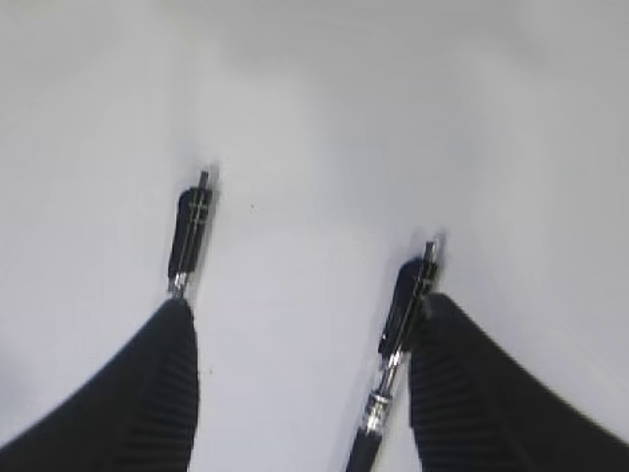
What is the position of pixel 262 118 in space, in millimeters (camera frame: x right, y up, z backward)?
(-25, 57, -315)

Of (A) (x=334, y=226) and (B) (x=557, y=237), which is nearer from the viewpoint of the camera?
(B) (x=557, y=237)

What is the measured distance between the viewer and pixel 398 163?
300 millimetres

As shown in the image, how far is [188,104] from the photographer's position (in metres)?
0.32

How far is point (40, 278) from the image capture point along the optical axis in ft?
1.17

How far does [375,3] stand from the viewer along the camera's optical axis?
296 millimetres

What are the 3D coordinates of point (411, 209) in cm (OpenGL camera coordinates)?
(4.5, 1.2, -30.0)

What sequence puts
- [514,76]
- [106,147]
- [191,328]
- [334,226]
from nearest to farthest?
[191,328] < [514,76] < [334,226] < [106,147]

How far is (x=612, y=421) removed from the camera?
0.29 meters

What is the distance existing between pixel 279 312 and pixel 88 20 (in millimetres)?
181

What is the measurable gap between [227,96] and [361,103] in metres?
0.07

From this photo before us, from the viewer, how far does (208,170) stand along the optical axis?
0.32m

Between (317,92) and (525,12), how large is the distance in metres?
0.10

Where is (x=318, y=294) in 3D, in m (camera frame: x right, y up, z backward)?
(0.002, -0.028, -0.316)

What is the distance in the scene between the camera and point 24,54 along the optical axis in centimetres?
34.7

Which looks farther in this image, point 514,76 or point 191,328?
point 514,76

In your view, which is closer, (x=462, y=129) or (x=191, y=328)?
(x=191, y=328)

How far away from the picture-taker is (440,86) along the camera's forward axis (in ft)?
0.96

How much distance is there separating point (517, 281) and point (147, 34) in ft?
0.71

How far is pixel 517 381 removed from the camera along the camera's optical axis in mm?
90

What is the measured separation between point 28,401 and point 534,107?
0.989 feet

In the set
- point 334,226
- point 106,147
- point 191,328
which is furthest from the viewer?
point 106,147

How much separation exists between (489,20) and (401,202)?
89 millimetres
